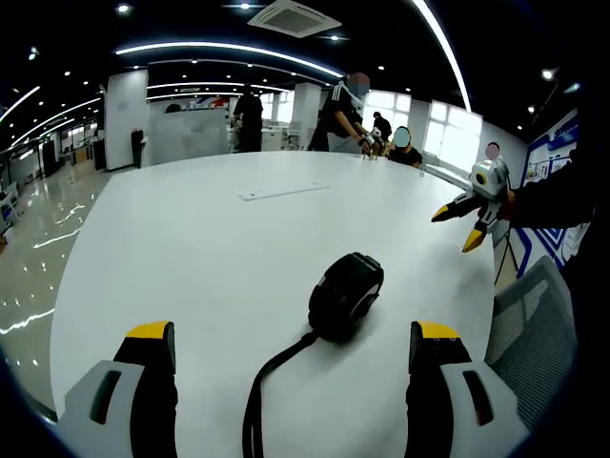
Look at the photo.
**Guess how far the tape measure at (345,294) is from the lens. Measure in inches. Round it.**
Looks like 7 inches.

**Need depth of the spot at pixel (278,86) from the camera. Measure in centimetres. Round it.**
Maybe 544 centimetres.

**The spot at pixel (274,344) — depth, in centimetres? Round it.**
I'd estimate 19 centimetres.

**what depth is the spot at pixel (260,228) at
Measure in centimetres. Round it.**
Maybe 39 centimetres.

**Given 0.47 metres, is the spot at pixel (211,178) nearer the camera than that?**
No.

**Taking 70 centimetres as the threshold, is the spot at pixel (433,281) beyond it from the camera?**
No.

